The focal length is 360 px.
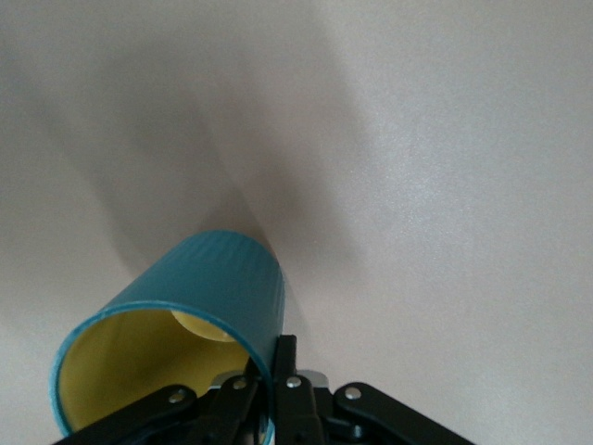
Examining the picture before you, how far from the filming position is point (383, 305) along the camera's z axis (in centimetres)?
21.7

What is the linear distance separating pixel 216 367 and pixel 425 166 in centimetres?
15.5

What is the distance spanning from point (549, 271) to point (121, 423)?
221 millimetres

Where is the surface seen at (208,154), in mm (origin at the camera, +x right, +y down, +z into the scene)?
(-50, -38, 198)

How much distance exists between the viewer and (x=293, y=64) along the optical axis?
0.594ft

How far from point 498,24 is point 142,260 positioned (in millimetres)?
230

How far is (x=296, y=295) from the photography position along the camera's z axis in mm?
219

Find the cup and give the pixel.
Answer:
[185,315]

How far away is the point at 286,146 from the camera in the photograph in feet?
0.64

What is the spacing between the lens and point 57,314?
9.30 inches

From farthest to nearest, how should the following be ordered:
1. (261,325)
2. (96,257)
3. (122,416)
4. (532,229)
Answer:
(96,257) > (532,229) > (261,325) > (122,416)

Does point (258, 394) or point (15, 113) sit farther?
point (15, 113)

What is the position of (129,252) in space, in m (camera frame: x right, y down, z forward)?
(-0.104, 0.018, 0.219)

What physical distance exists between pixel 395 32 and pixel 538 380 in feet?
0.74

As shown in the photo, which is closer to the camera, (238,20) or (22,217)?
(238,20)

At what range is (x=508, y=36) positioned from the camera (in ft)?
0.56

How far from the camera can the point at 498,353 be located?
0.726 ft

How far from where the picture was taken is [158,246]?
216mm
